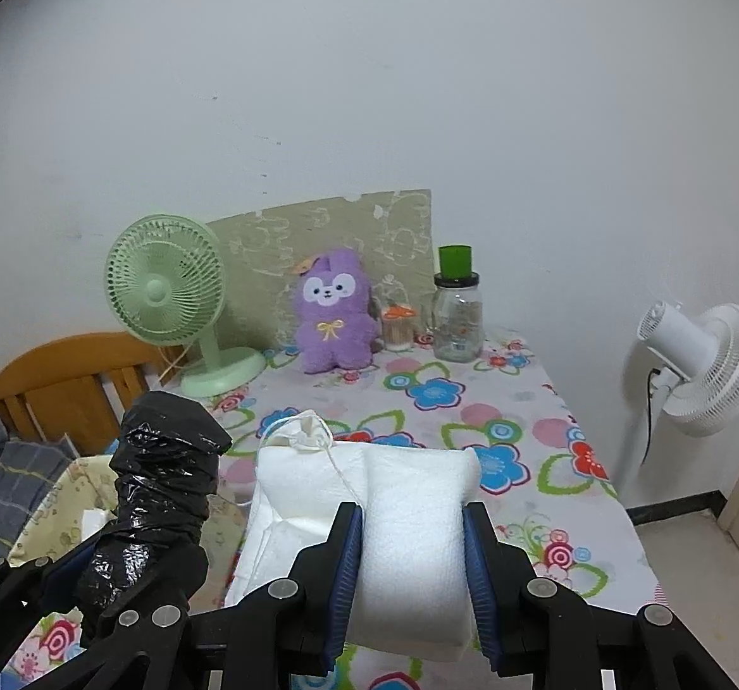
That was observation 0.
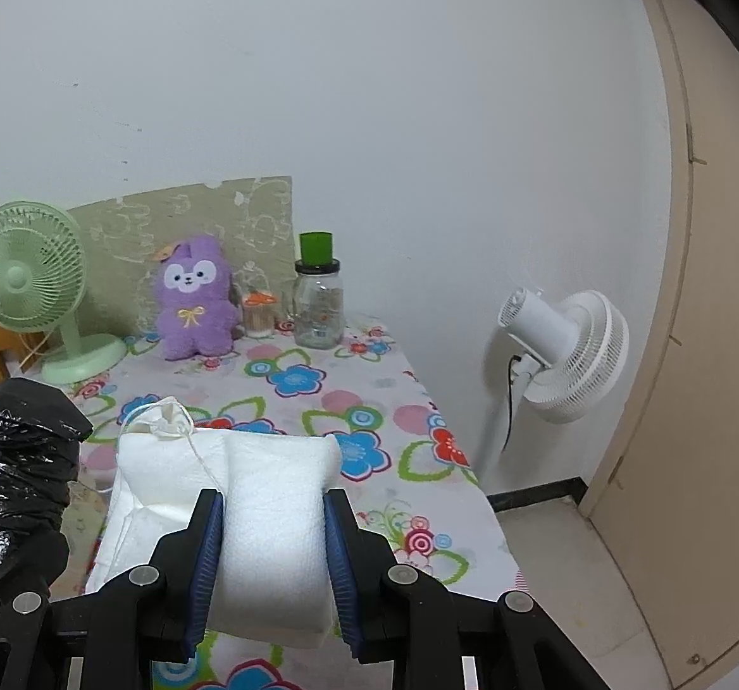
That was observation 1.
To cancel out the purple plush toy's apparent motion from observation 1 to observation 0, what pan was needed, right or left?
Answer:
right
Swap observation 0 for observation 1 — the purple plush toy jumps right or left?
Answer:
left
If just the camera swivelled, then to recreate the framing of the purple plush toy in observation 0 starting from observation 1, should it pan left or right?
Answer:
left
